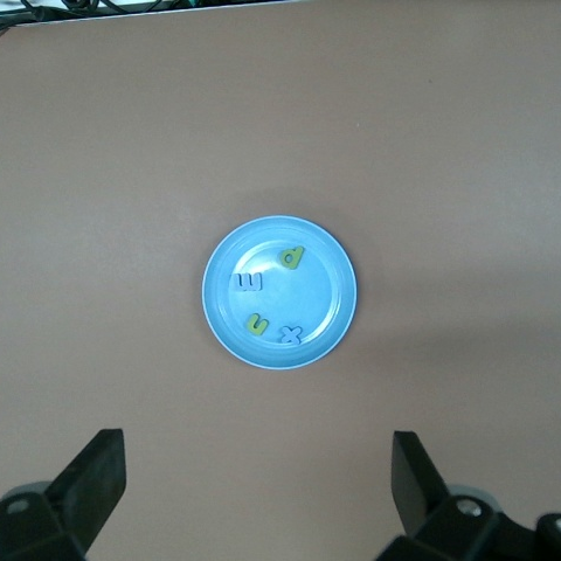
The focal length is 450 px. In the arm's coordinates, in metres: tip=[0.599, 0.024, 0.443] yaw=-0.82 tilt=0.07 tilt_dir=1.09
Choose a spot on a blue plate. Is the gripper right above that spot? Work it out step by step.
Blue plate: pixel (324, 293)
Going straight down, the gripper lands at: (287, 325)
Error right in the image: about 0.050 m
Error up in the image: about 0.041 m
Image right, in the arm's axes = (cos(yaw), sin(yaw)) = (cos(-0.82), sin(-0.82)) = (0.682, -0.731)
Image up, in the arm's axes = (-sin(yaw), cos(yaw)) = (0.731, 0.682)
Move = error right * image right + error up * image up = 0.050 * (0.682, -0.731) + 0.041 * (0.731, 0.682) = (0.064, -0.009) m
Goal = tip + move = (0.599, 0.024) + (0.064, -0.009) = (0.663, 0.015) m
Distance to move = sqrt(0.064^2 + (-0.009)^2) = 0.065 m
Lined up (within 0.02 m)? 0.065 >= 0.02, so no
